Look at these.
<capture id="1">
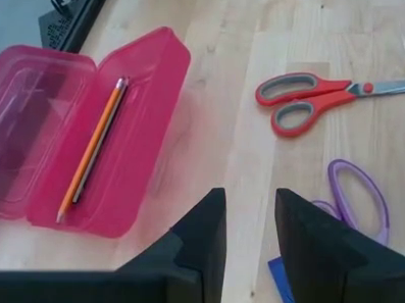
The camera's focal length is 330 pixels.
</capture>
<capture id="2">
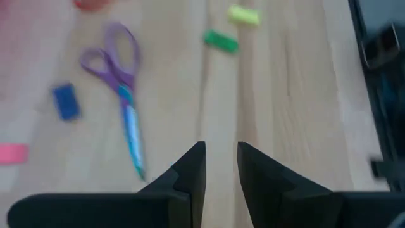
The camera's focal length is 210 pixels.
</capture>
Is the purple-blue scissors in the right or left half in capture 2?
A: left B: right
A

